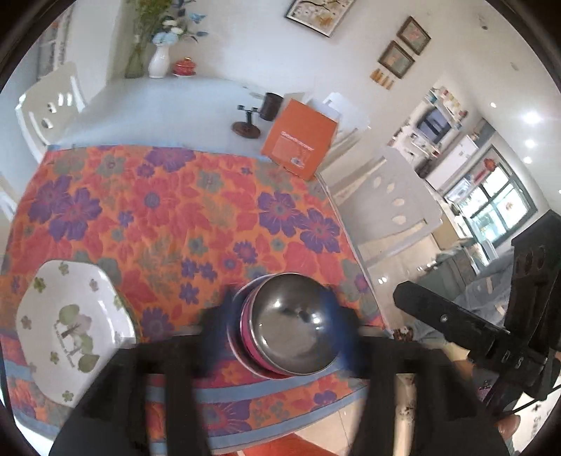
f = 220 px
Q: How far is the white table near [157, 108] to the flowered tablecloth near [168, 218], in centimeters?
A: about 40.6 centimeters
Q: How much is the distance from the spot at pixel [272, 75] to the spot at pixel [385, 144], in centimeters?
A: about 99.7 centimeters
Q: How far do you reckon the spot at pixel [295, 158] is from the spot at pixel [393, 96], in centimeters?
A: about 110.7 centimeters
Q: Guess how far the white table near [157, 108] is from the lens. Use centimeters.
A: about 46.4 centimeters
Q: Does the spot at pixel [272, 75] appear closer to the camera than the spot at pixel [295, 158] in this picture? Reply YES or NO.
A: NO
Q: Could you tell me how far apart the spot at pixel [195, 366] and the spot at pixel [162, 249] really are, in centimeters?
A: about 24.7 centimeters
